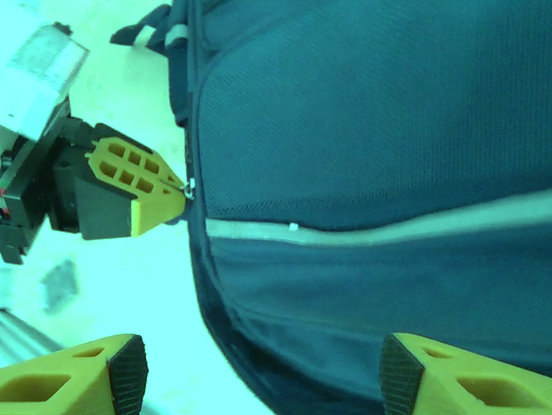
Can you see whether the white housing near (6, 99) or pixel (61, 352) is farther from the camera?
I'd go with the white housing near (6, 99).

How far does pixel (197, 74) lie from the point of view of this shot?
About 10.3 inches.

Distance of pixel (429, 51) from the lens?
Roughly 6.2 inches from the viewpoint.

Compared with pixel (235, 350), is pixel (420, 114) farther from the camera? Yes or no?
No

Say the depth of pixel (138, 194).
I'd estimate 8.9 inches.

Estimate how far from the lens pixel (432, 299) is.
5.9 inches, roughly.

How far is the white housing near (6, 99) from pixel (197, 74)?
4.9 inches

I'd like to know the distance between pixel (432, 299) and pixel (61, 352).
It's about 5.1 inches.

